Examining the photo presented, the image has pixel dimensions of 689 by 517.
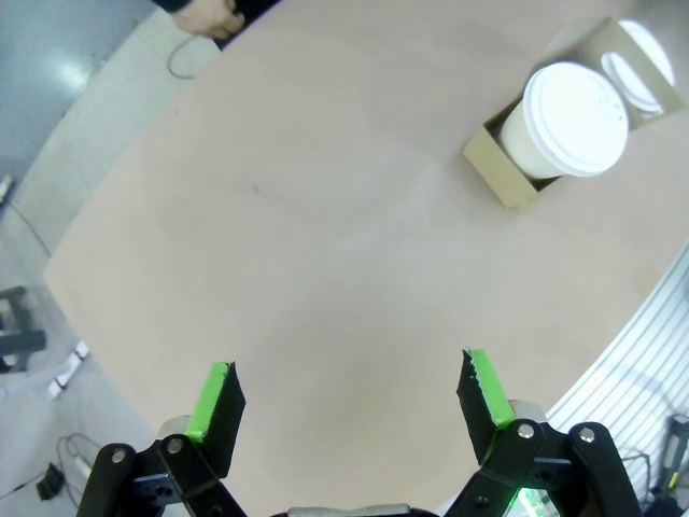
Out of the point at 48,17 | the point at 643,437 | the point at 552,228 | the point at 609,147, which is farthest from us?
the point at 48,17

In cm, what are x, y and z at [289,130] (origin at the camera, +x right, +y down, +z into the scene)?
(-6.3, -15.3, 42.8)

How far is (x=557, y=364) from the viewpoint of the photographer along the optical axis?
413mm

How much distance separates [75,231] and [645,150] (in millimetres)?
783

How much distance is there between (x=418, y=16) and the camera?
414 mm

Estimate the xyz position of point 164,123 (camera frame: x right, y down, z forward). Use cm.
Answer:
(-22.8, -17.9, 43.8)

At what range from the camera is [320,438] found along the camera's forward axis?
1.418 ft

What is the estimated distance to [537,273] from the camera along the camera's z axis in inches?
16.24

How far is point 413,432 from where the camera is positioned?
1.396 feet

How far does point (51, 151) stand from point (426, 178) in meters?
1.884

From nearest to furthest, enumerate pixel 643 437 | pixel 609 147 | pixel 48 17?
1. pixel 609 147
2. pixel 643 437
3. pixel 48 17

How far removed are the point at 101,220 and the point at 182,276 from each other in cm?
14.7

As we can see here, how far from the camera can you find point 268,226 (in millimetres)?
431

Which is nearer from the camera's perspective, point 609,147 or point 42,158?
point 609,147

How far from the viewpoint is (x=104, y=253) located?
44.6 centimetres

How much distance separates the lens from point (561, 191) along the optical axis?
40.8cm

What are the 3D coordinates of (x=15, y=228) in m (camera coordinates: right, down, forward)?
(-1.677, -0.181, 1.482)

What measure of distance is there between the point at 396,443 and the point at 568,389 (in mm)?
224

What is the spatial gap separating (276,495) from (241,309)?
24.8 cm

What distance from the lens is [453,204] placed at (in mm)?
417

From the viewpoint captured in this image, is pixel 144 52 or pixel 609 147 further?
pixel 144 52

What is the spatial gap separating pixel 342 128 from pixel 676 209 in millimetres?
469

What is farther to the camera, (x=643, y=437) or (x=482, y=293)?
(x=643, y=437)
